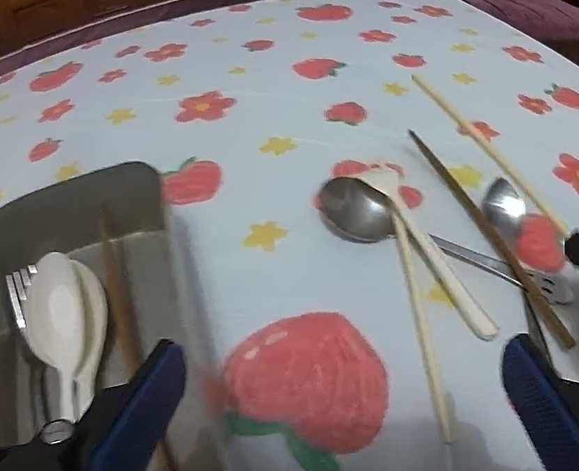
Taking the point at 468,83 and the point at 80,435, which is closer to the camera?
the point at 80,435

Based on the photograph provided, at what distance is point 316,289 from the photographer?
0.233m

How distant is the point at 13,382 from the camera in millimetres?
195

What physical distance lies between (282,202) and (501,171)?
0.164m

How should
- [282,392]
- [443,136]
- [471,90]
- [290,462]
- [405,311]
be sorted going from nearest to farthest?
[290,462] < [282,392] < [405,311] < [443,136] < [471,90]

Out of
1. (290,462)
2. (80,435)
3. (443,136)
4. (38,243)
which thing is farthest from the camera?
(443,136)

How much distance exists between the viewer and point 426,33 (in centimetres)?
48.4

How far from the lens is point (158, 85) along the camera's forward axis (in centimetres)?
42.3

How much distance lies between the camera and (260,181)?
30.0 centimetres

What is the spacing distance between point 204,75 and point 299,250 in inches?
10.56

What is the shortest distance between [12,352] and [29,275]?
5.3 centimetres

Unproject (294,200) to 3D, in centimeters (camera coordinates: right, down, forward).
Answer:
(0.3, -2.3, 28.3)

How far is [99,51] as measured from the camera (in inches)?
20.76

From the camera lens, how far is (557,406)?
7.5 centimetres

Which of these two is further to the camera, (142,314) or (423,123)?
(423,123)

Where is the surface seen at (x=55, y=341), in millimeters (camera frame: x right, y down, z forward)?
(-126, 56, 199)

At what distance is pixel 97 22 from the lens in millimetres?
1006

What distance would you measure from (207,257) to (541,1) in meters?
1.199

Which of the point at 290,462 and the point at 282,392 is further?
the point at 282,392

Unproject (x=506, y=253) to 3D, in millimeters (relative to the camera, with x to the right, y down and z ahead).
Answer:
(128, 11, 230)

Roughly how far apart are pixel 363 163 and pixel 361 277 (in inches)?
4.06

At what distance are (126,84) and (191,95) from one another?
10.0cm

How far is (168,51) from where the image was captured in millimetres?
488
